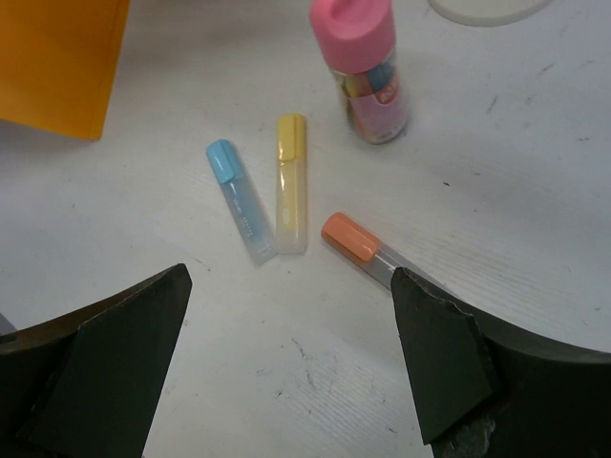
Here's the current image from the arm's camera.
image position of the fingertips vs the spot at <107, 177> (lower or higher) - lower
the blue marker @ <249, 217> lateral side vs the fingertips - left
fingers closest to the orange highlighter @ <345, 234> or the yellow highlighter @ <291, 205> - the orange highlighter
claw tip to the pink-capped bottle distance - 12.4 centimetres
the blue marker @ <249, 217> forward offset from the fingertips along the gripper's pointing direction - 12.0 centimetres
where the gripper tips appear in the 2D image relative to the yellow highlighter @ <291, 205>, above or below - below
